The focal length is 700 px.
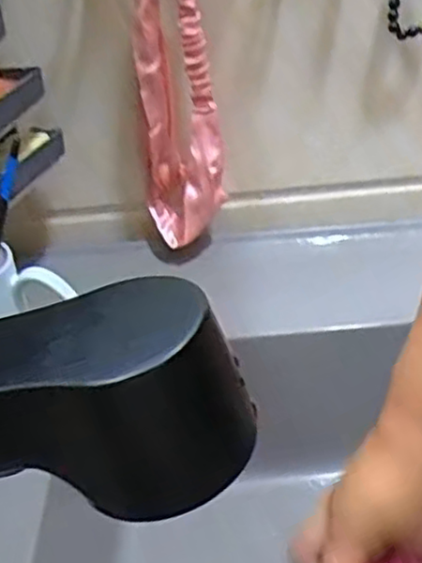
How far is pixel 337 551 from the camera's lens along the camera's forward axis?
1.306 feet

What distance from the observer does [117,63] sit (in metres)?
0.586

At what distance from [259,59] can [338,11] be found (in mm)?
75

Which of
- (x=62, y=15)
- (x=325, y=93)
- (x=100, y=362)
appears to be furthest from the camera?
(x=325, y=93)

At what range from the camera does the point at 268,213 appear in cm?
66.6

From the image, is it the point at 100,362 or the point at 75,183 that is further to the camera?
the point at 75,183

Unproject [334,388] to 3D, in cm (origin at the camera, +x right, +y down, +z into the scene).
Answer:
(9.7, 8.4, 54.2)

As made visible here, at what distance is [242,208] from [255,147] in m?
0.063

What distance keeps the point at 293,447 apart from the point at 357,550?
158mm

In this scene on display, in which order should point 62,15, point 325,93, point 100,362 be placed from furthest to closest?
point 325,93, point 62,15, point 100,362

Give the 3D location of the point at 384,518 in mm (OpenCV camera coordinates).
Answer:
(97, 133, 385)

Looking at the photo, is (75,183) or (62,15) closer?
(62,15)

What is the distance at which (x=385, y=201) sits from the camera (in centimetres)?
66.4

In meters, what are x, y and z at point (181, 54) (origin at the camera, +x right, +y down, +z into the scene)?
(-0.023, -0.181, 0.565)

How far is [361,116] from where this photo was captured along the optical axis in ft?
2.031

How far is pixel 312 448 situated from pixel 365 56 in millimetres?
328

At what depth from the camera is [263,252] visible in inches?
25.32

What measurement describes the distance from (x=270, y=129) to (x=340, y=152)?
0.070 meters

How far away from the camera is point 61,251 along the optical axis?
0.661 meters

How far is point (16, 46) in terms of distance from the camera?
532mm

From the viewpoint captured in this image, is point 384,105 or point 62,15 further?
point 384,105

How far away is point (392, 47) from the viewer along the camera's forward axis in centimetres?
57.6

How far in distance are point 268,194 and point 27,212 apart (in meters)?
0.219
